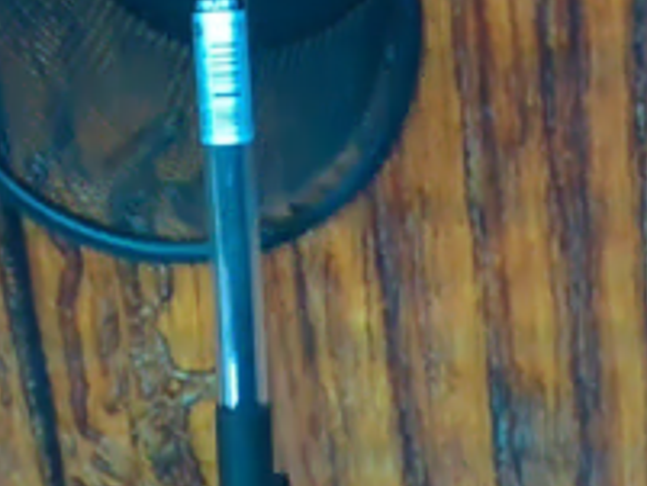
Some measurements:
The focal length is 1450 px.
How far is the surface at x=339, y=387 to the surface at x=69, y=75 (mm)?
114 millimeters.
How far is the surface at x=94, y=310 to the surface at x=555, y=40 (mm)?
144 millimeters.
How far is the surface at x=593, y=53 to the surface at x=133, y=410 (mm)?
164 millimeters.
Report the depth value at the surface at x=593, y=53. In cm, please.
34.4 centimeters.
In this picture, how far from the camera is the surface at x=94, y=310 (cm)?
39.5 centimeters.
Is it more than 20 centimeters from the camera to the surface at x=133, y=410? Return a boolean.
True
